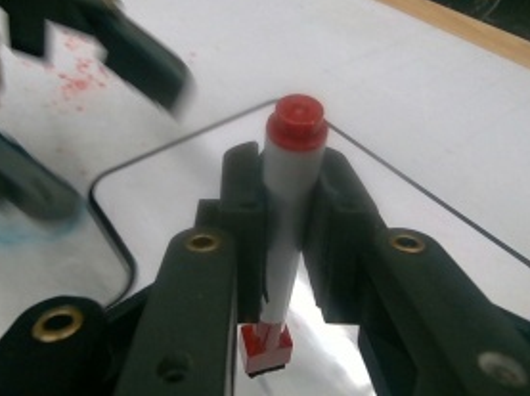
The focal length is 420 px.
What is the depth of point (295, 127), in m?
0.075
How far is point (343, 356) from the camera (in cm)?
17.1
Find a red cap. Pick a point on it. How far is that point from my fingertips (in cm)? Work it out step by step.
Where the fingertips would meet: at (279, 190), depth ~ 11.2 cm
Red cap: at (295, 123), depth ~ 7.5 cm
Forward = object depth - fingertip depth = 7.5 - 11.2 = -3.7 cm
Right of the fingertips ~ 0.0 cm
Down from the fingertips ~ -1.4 cm
Total distance = sqrt(forward**2 + right**2 + down**2) = sqrt((-3.7)**2 + 0.0**2 + (-1.4)**2) = 4.0 cm
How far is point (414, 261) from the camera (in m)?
0.064
